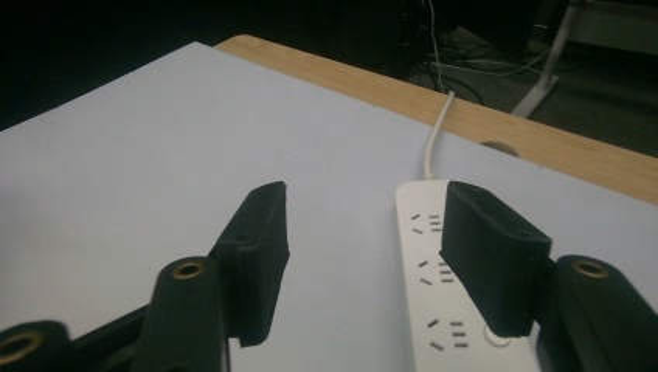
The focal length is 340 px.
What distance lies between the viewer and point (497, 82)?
1.601 metres

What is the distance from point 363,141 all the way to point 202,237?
194 millimetres

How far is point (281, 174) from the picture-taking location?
352mm

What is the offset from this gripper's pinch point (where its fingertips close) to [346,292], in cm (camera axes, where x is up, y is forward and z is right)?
(-7.5, 14.5, 0.5)

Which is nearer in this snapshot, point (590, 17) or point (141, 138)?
point (141, 138)

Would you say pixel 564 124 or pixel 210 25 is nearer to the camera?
pixel 210 25

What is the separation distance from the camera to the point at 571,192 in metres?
0.302

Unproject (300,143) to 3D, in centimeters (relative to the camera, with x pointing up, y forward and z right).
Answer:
(4.8, 38.2, -3.2)

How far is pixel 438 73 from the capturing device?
1669 mm

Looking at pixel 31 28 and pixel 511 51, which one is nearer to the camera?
pixel 31 28

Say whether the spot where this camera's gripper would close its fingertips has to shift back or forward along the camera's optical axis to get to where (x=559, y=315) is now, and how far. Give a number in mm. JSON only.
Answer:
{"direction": "back", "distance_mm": 50}

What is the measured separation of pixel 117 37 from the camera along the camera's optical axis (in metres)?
0.596

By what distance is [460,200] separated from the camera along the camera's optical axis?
0.090 m

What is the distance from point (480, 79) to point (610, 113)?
54.2 centimetres

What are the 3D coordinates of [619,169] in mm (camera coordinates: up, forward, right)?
(16, 339, 295)

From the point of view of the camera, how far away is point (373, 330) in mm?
236

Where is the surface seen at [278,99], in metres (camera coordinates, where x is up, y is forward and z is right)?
(0.113, 0.446, -0.066)

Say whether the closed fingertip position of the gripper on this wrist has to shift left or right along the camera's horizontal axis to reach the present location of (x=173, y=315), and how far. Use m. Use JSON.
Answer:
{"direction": "left", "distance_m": 0.034}

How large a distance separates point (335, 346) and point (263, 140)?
244mm

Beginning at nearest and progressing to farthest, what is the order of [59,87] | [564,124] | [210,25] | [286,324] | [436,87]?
[286,324], [59,87], [210,25], [564,124], [436,87]

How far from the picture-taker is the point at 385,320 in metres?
0.240

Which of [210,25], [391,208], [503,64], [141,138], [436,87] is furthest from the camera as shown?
[503,64]

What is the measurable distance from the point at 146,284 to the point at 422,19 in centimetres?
173.2

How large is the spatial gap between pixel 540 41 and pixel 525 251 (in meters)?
2.036

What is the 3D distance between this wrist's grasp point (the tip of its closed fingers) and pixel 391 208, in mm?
203

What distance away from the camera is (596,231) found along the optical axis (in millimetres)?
275

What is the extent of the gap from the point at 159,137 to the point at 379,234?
302 millimetres
